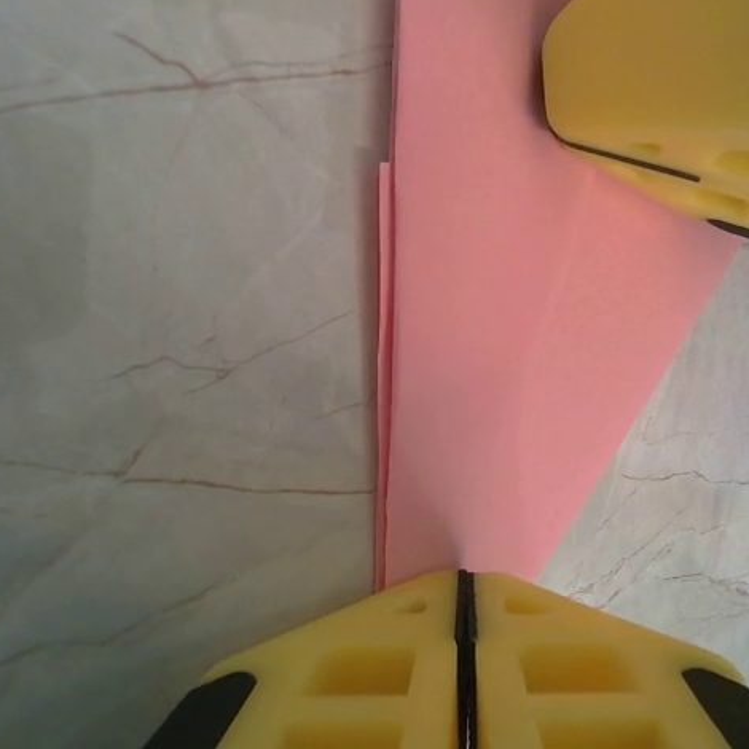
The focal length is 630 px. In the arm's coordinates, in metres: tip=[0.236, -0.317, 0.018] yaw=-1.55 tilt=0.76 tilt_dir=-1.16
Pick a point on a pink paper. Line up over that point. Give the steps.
Pink paper: at (552, 290)
Going straight down, the gripper lands at: (450, 596)
Gap right in the image ≈ 0.020 m
Gap up in the image ≈ 0.046 m
Image right, in the arm's axes = (cos(yaw), sin(yaw)) = (cos(-1.55), sin(-1.55)) = (0.021, -1.000)
Image up, in the arm's axes = (-sin(yaw), cos(yaw)) = (1.000, 0.021)
Move = gap right × image right + gap up × image up = 0.020 × (0.021, -1.000) + 0.046 × (1.000, 0.021) = (0.046, -0.019) m
Target = tip + move = (0.236, -0.317) + (0.046, -0.019) = (0.282, -0.336) m
Distance to move = √(0.046² + (-0.019)²) = 0.050 m
Lined up before the move (within 0.02 m)? 0.050 ≥ 0.02, so no
